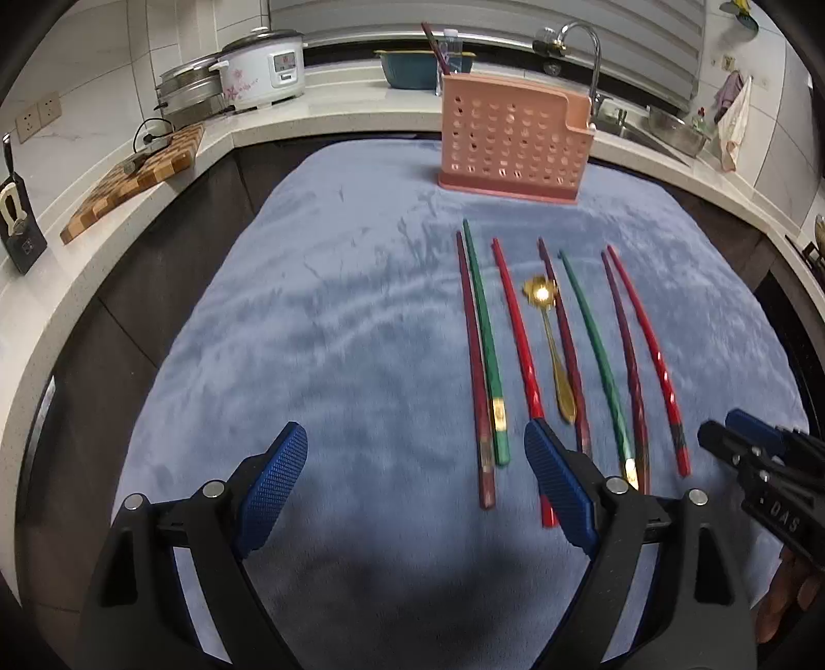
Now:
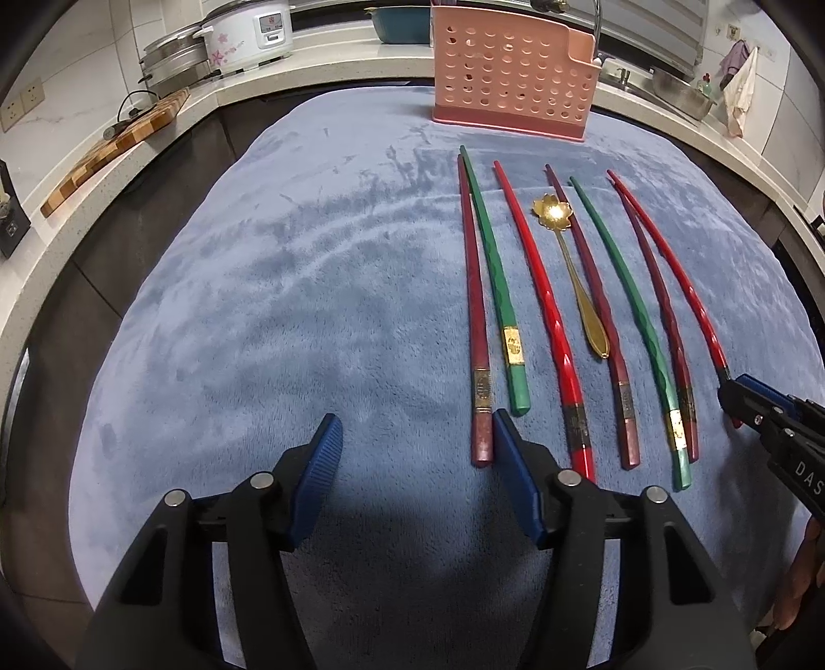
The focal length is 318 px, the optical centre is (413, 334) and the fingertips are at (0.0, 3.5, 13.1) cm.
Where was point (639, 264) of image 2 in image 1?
[613, 333]
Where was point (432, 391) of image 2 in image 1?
[438, 448]
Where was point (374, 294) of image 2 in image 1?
[392, 371]
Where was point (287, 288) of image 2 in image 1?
[321, 362]
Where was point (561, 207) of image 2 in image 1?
[548, 287]
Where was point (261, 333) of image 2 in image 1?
[303, 400]
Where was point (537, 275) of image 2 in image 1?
[522, 353]
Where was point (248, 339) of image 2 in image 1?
[292, 404]
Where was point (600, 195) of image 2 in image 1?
[586, 266]
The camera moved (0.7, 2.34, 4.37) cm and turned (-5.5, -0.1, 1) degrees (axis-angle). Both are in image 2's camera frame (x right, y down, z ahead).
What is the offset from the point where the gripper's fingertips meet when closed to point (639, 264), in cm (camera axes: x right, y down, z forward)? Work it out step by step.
Match in image 1: (613, 333)
Lens distortion: too large to triangulate
Estimated depth ≈ 16.8 cm
Right of the camera ≈ 15.0 cm
Down from the camera ≈ -4.7 cm
From the fingertips = (right, down, depth) − fingertips = (15.0, -4.7, 16.8) − (0.0, 3.5, 13.1) = (15.0, -8.2, 3.7) cm
Would closing now pinch that exact spot? no
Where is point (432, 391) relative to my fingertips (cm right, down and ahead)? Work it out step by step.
Match in image 1: (438, 448)
Lens distortion: too large to triangulate
Estimated depth ≈ 12.6 cm
Right of the camera = (x − centre x) × depth ÷ focal length = (432 − 413) × 12.6 ÷ 318 = 0.8 cm
Down from the camera = (y − centre y) × depth ÷ focal length = (391 − 334) × 12.6 ÷ 318 = 2.3 cm
From the fingertips = (right, down, depth) − fingertips = (0.8, 2.3, 12.6) − (0.0, 3.5, 13.1) = (0.8, -1.2, -0.5) cm
Would closing now pinch that exact spot? maybe
